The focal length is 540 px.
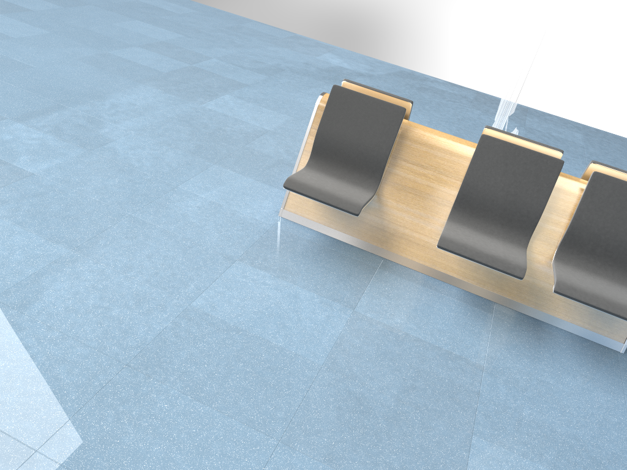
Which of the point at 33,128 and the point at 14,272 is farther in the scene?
the point at 33,128

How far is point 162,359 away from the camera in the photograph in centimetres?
241

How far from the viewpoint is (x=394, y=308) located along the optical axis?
10.1 ft

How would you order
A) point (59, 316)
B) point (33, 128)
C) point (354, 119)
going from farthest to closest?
point (33, 128) → point (354, 119) → point (59, 316)

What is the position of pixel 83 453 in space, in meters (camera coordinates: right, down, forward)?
(-0.83, 0.79, 1.96)

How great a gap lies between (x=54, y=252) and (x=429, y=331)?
6.75 ft

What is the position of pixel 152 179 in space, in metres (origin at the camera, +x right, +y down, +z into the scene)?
(-1.11, -0.38, 3.73)

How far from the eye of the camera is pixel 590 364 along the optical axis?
3.04 m

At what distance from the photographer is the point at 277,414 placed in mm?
2294

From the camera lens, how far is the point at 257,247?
331 cm

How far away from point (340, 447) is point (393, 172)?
1801mm

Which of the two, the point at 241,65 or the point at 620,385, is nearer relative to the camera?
the point at 620,385

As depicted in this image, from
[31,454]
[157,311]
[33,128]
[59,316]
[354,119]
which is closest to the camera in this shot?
[31,454]

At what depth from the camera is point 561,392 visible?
9.16 ft

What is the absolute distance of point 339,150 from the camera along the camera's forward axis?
3.46 meters

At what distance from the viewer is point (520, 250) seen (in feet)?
10.4

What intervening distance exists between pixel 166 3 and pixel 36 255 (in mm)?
6803

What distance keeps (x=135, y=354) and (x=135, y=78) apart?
12.2 ft

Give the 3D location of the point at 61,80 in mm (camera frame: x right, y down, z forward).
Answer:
(-2268, -1392, 4889)

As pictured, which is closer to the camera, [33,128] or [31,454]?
[31,454]

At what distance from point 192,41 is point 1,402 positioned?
19.0 feet

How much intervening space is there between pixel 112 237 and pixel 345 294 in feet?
4.47

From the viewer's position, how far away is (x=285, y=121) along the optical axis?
5.23 m
